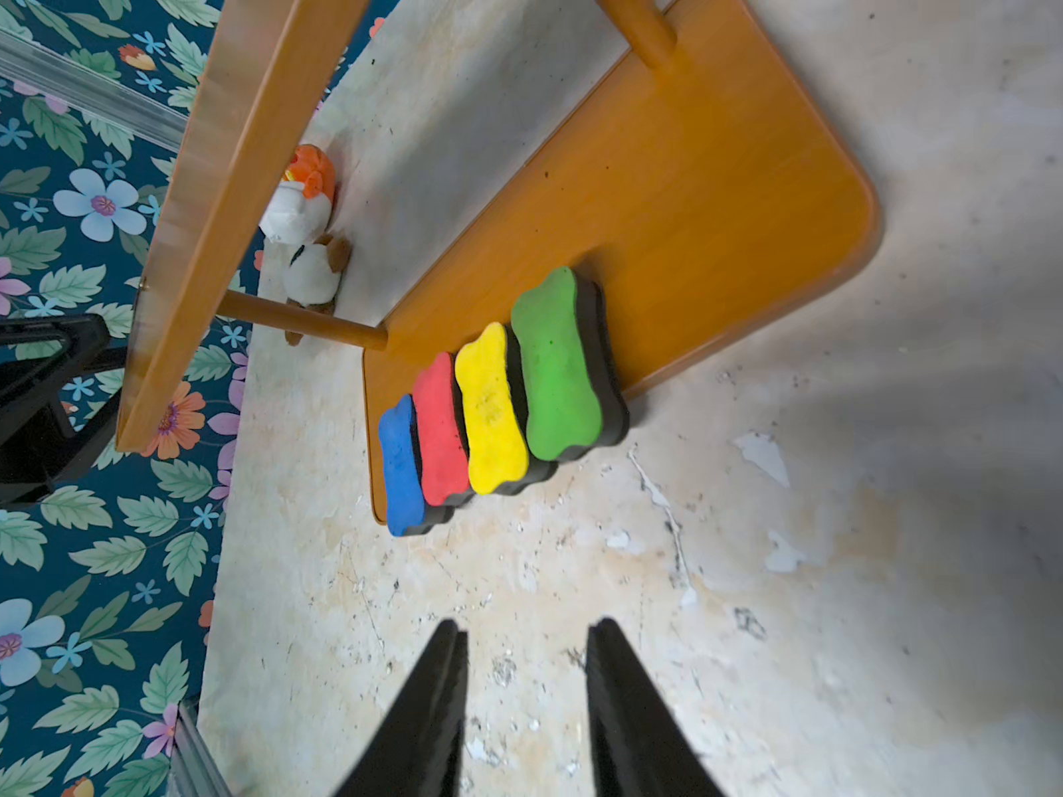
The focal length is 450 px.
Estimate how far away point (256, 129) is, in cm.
10.1
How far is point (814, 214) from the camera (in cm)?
13.9
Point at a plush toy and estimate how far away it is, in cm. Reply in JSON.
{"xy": [299, 208], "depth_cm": 42.7}
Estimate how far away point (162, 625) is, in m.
0.610
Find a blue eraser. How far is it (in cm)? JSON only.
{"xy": [410, 516], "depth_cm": 23.2}
